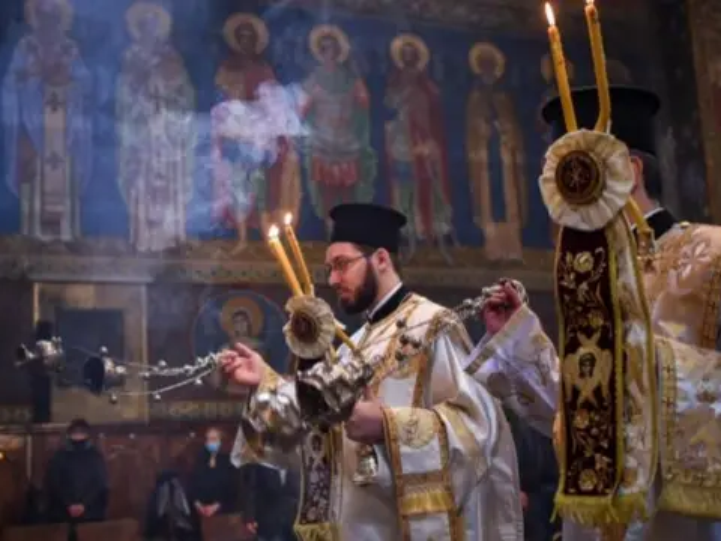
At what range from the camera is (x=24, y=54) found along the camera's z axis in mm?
8011

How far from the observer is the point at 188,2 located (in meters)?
8.67

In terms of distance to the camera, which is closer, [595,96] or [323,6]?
[595,96]

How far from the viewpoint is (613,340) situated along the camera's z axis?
6.81ft

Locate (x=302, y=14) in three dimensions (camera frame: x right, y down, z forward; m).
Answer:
(-0.50, -2.23, 9.00)

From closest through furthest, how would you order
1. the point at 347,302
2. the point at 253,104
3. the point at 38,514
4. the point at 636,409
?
the point at 636,409 < the point at 347,302 < the point at 38,514 < the point at 253,104

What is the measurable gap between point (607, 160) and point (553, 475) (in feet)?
21.3

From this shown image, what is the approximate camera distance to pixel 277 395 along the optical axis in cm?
327

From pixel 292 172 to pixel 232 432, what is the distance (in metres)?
2.24

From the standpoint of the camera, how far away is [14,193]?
25.5ft

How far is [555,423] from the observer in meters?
2.74

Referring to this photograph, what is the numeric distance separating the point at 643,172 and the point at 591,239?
1.76ft

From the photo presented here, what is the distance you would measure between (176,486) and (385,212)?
419cm

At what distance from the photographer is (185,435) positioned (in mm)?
7742

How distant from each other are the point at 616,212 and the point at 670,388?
39cm

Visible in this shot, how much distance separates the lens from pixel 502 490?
11.7 feet

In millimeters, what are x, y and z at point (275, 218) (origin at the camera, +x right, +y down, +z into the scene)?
(-696, -425, 8496)

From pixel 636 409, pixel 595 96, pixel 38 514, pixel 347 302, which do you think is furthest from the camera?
pixel 38 514

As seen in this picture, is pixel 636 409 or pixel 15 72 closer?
pixel 636 409

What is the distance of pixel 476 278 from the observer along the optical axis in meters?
9.02

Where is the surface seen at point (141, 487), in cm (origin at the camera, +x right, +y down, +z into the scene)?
(-160, 159, 758)

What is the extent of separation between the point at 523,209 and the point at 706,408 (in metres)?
7.33
